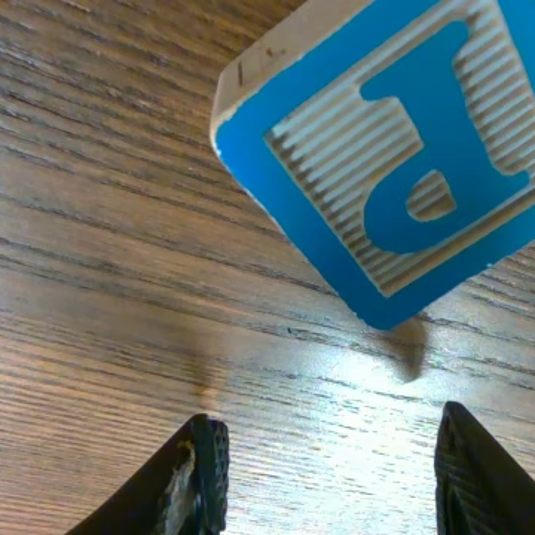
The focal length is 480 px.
Question: Tell me the gap between the fingertips and the blue-faced cube located at <400, 134>.
Options: 12.4 cm | 6.9 cm
Answer: 6.9 cm

